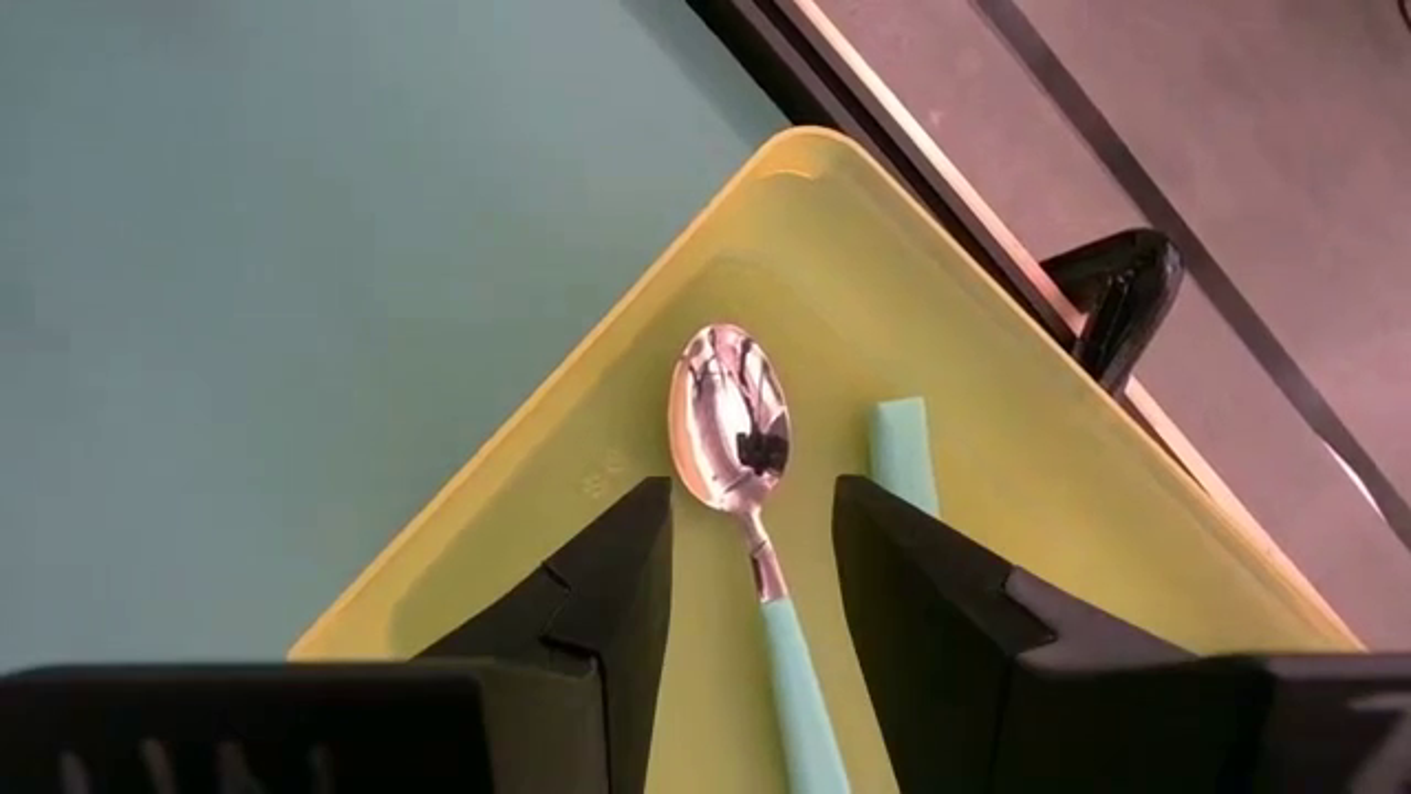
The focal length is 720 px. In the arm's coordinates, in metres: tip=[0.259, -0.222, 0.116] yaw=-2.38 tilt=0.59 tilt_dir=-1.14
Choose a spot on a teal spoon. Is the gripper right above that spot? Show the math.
Teal spoon: at (748, 473)
Where the gripper would land: (655, 531)
Gap right in the picture: about 0.021 m
Gap up in the picture: about 0.015 m
Picture right, in the arm's axes = (cos(yaw), sin(yaw)) = (cos(-2.38), sin(-2.38)) = (-0.724, -0.690)
Picture up, in the arm's axes = (-sin(yaw), cos(yaw)) = (0.690, -0.724)
Move = gap right * picture right + gap up * picture up = 0.021 * (-0.724, -0.690) + 0.015 * (0.690, -0.724) = (-0.005, -0.025) m
New position = tip + move = (0.259, -0.222) + (-0.005, -0.025) = (0.254, -0.247) m
Length of the move = sqrt((-0.005)^2 + (-0.025)^2) = 0.025 m
Lined up (within 0.02 m)? 0.025 >= 0.02, so no
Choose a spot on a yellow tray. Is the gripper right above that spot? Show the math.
Yellow tray: at (993, 444)
Where the gripper would land: (655, 531)
Gap right in the picture: about 0.113 m
Gap up in the picture: about 0.029 m
Picture right, in the arm's axes = (cos(yaw), sin(yaw)) = (cos(-2.38), sin(-2.38)) = (-0.724, -0.690)
Picture up, in the arm's axes = (-sin(yaw), cos(yaw)) = (0.690, -0.724)
Move = gap right * picture right + gap up * picture up = 0.113 * (-0.724, -0.690) + 0.029 * (0.690, -0.724) = (-0.062, -0.099) m
New position = tip + move = (0.259, -0.222) + (-0.062, -0.099) = (0.197, -0.321) m
Length of the move = sqrt((-0.062)^2 + (-0.099)^2) = 0.117 m
Lined up (within 0.02 m)? 0.117 >= 0.02, so no
